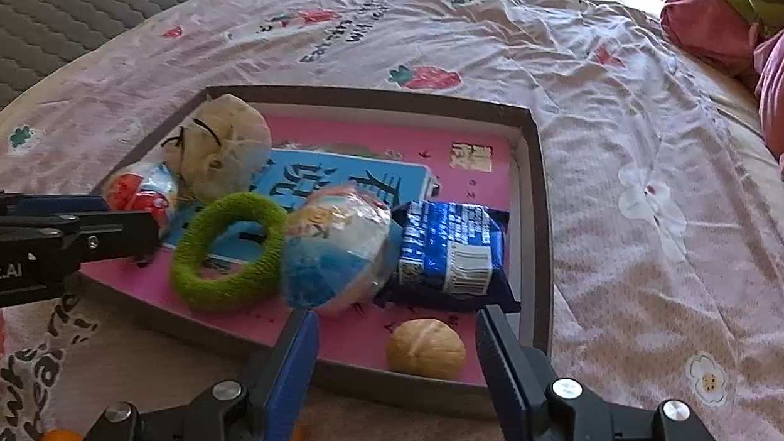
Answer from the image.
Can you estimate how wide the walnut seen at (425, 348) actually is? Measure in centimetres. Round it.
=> Close to 3 centimetres.
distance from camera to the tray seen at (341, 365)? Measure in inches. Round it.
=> 5 inches or so.
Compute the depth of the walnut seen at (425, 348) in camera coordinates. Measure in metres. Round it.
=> The depth is 0.14 metres.
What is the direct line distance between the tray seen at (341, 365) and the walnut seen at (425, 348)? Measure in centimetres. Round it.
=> Roughly 3 centimetres in a straight line.
